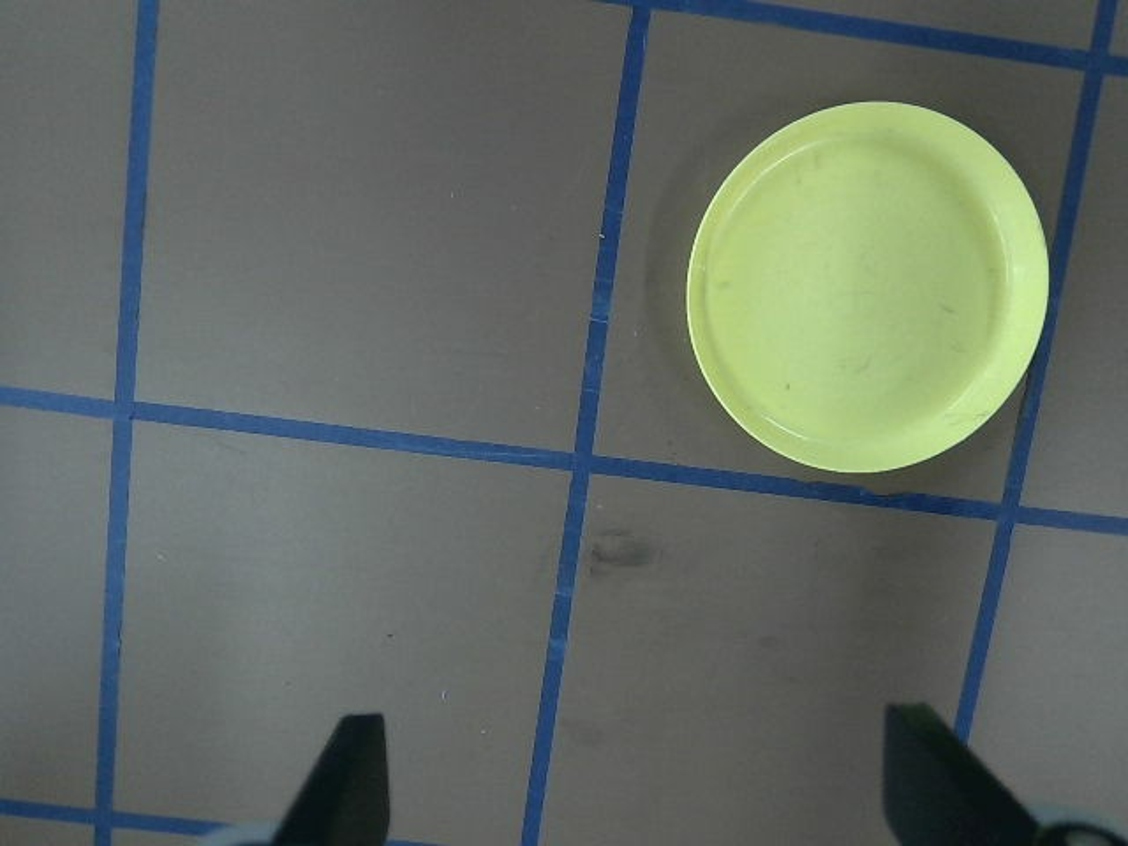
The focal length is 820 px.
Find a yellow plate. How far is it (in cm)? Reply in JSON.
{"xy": [868, 291], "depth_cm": 43.1}
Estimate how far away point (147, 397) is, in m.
0.435
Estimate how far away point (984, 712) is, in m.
0.475
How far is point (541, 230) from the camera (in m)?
0.426
